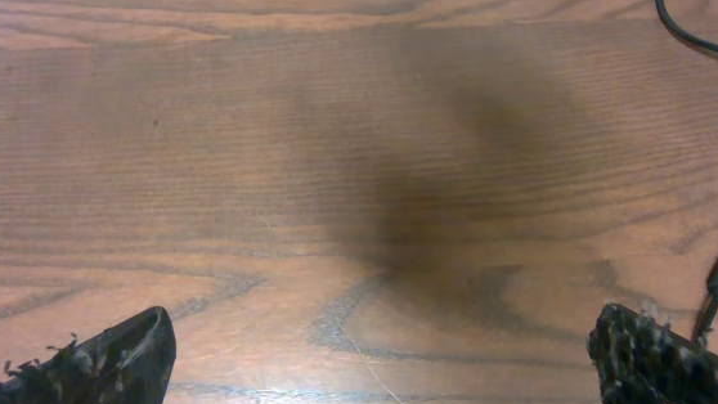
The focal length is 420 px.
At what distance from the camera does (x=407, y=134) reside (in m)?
0.284

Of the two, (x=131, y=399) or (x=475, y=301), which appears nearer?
(x=131, y=399)

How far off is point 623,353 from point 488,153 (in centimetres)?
20.8

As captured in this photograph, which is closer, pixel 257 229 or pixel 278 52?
pixel 257 229

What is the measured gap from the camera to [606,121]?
280mm

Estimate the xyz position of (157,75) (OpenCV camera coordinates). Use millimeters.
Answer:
(-146, -92, 307)

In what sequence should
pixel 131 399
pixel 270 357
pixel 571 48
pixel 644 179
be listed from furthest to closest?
pixel 571 48
pixel 644 179
pixel 270 357
pixel 131 399

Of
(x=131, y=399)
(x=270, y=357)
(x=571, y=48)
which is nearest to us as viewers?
(x=131, y=399)

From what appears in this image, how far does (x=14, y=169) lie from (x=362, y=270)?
0.806ft

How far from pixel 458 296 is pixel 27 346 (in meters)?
0.258

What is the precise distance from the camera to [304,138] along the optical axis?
28.6 centimetres

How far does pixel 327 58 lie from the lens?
30.5 cm

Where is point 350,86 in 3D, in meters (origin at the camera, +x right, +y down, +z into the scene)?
(-0.006, -0.082, 0.297)

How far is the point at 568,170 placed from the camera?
0.271 m

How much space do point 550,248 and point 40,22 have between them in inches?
15.98

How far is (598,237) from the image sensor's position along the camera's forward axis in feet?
0.844

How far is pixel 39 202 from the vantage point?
0.281 meters

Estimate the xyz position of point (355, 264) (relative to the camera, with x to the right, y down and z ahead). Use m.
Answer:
(-0.002, 0.039, 0.260)

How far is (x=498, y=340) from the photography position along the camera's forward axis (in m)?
0.242

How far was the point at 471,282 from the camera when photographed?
25.3cm

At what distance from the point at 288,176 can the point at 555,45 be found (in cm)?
21.7

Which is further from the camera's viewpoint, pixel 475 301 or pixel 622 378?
pixel 475 301

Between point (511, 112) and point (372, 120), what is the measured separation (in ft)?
0.318
